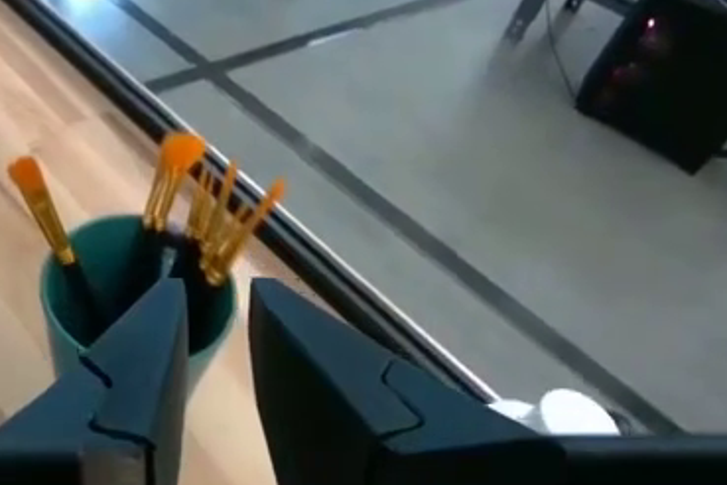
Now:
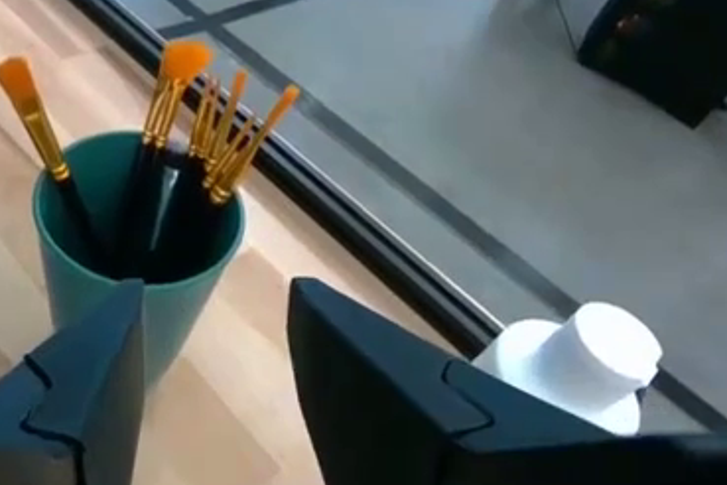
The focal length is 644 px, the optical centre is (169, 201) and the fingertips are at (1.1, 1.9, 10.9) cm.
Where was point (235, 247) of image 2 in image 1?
[228, 327]
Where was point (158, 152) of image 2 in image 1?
[157, 234]
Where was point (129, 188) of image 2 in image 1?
[130, 266]
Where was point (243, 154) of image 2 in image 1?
[239, 234]
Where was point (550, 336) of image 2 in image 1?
[525, 413]
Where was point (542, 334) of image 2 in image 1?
[519, 411]
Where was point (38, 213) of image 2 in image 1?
[44, 293]
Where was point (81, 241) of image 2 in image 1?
[84, 318]
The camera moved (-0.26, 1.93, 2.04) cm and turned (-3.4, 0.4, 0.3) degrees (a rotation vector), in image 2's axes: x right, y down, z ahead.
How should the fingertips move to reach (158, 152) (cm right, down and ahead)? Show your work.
Match in image 1: (157, 234)
Lens distortion: small
Without the rotation = (157, 234) rotated by (3.4, -0.4, -0.3) degrees = (153, 196)
Parallax in y = 196 - 152 = 44 px
Pixels from centre = 196 - 201 = -5 px
Depth = (focal length × move down - pixels from centre × move ahead) / parallax = (644 × 1.93 - (-5) × 2.04) / 44 = (1242.92 - (-10.2)) / 44 = 1253.12 / 44 = 28.5 cm
Right of the camera = (x - centre x) × depth / focal length = (158 - 169) × 28.5 / 644 = -0.5 cm
Down from the camera = (y - centre y) × depth / focal length = (152 - 201) × 28.5 / 644 = -2.2 cm
Offset = (right, down, depth) - fingertips = (-0.5, -2.2, 28.5) - (1.1, 1.9, 10.9) = (-1.6, -4.1, 17.6) cm
Would closing now pinch that exact spot? no
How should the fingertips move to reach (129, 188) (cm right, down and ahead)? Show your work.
Match in image 1: (130, 266)
Lens distortion: small
Without the rotation = (130, 266) rotated by (3.4, -0.4, -0.3) degrees = (126, 228)
Parallax in y = 228 - 188 = 40 px
Pixels from centre = 228 - 201 = 27 px
Depth = (focal length × move down - pixels from centre × move ahead) / parallax = (644 × 1.93 - 27 × 2.04) / 40 = (1242.92 - 55.08) / 40 = 1187.84 / 40 = 29.7 cm
Right of the camera = (x - centre x) × depth / focal length = (129 - 169) × 29.7 / 644 = -1.8 cm
Down from the camera = (y - centre y) × depth / focal length = (188 - 201) × 29.7 / 644 = -0.6 cm
Offset = (right, down, depth) - fingertips = (-1.8, -0.6, 29.7) - (1.1, 1.9, 10.9) = (-2.9, -2.5, 18.8) cm
Would closing now pinch that exact spot? no
